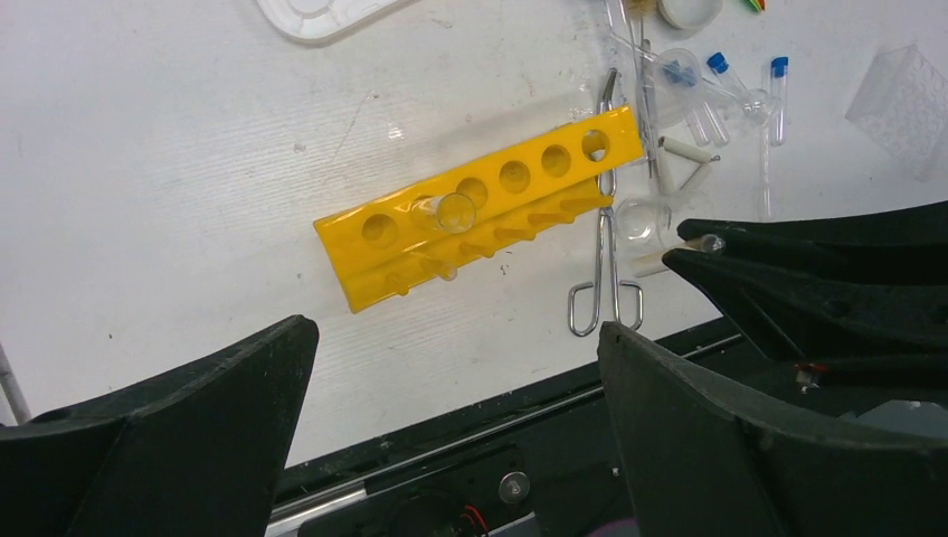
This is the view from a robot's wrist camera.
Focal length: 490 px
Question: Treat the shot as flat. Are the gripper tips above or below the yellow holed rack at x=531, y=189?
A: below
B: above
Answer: A

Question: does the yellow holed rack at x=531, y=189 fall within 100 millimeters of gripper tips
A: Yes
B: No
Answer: B

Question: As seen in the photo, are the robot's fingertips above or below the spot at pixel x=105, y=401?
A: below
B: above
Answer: B

